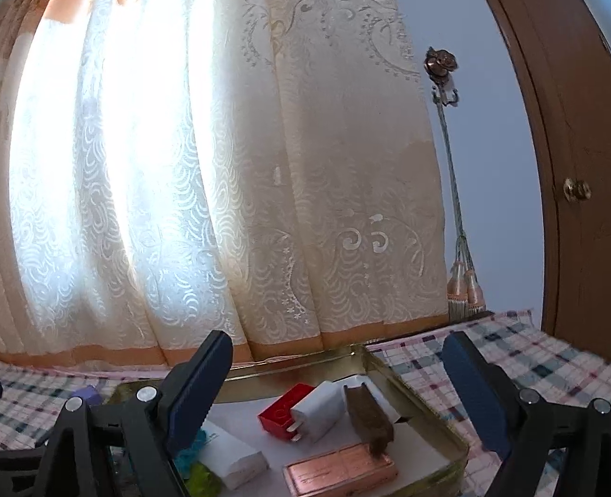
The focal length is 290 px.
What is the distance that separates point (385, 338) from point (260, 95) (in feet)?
1.27

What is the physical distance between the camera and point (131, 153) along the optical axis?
13.17 inches

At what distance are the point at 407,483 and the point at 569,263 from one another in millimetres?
694

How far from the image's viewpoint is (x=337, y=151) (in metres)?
0.36

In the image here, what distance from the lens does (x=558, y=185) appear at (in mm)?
476

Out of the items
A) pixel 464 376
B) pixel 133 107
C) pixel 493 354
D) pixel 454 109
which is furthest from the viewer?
pixel 454 109

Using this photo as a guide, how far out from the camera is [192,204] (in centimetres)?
34.9

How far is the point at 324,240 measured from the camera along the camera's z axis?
37.6 cm

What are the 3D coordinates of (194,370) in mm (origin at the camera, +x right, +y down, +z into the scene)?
(-36, 38, 82)

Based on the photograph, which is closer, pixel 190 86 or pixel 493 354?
pixel 493 354

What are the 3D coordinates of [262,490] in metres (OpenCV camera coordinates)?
(-0.038, 0.179, 0.159)

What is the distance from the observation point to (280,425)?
21.2 cm

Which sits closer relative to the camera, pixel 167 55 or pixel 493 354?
pixel 493 354

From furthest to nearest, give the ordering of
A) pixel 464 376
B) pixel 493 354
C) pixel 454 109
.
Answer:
1. pixel 454 109
2. pixel 493 354
3. pixel 464 376

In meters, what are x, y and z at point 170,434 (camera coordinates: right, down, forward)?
(-0.037, 0.048, 0.059)

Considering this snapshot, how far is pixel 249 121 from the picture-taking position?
0.35 meters

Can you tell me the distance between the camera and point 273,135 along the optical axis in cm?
35.2

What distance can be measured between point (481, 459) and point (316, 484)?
127 mm

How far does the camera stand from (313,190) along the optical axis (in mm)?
364

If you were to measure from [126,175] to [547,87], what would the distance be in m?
0.90

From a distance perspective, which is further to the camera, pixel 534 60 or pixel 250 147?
pixel 534 60

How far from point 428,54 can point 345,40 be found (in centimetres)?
20.6

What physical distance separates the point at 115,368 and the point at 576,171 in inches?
41.97
